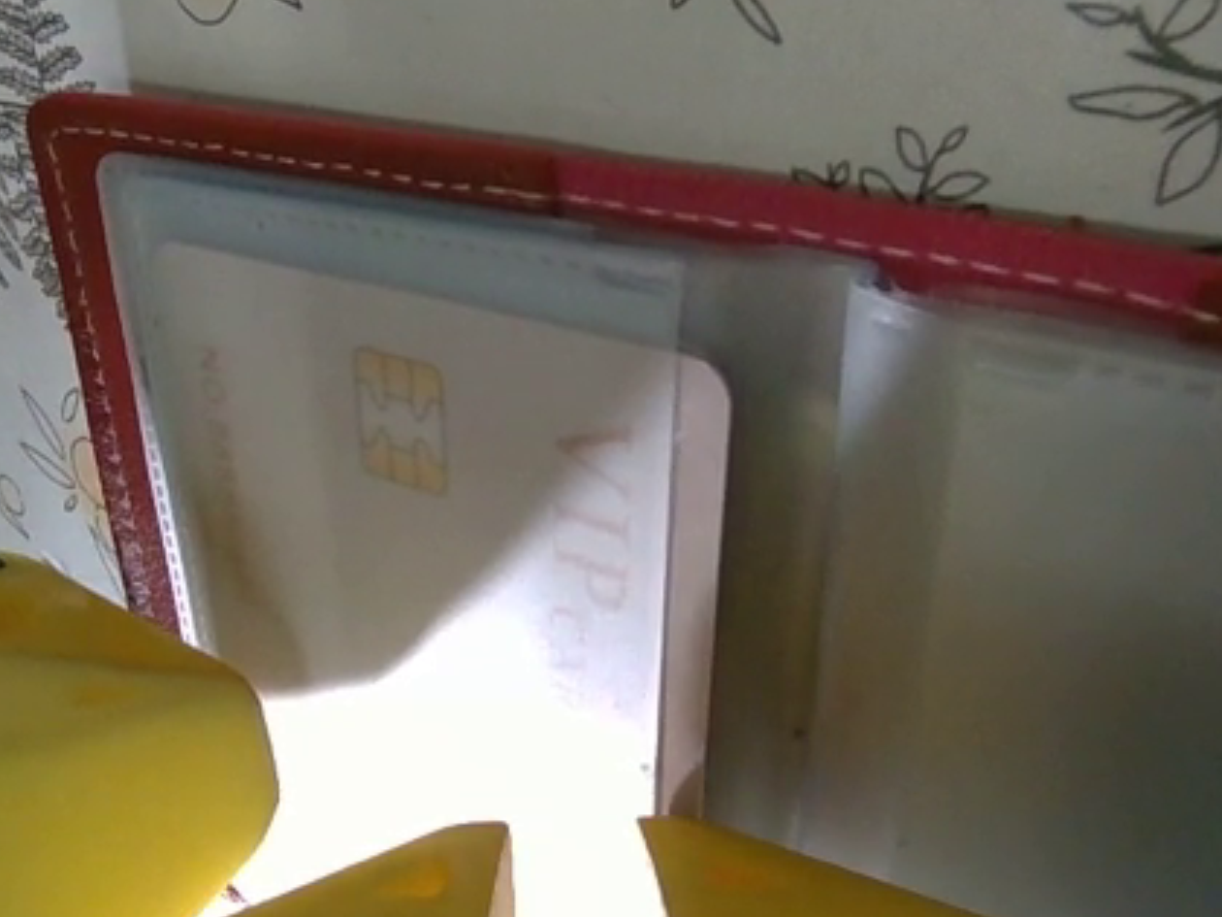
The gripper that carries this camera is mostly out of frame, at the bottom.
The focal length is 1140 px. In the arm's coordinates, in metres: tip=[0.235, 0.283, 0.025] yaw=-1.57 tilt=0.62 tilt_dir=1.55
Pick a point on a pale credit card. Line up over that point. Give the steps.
Pale credit card: pixel (469, 502)
Where the gripper would land: (614, 832)
Gap right in the picture: about -0.013 m
Gap up in the picture: about 0.030 m
Picture right, in the arm's axes = (cos(yaw), sin(yaw)) = (cos(-1.57), sin(-1.57)) = (0.001, -1.000)
Picture up, in the arm's axes = (-sin(yaw), cos(yaw)) = (1.000, 0.001)
Move = gap right * picture right + gap up * picture up = -0.013 * (0.001, -1.000) + 0.030 * (1.000, 0.001) = (0.030, 0.013) m
New position = tip + move = (0.235, 0.283) + (0.030, 0.013) = (0.265, 0.296) m
Length of the move = sqrt(0.030^2 + 0.013^2) = 0.033 m
Lined up before moving (within 0.02 m)? 0.033 >= 0.02, so no
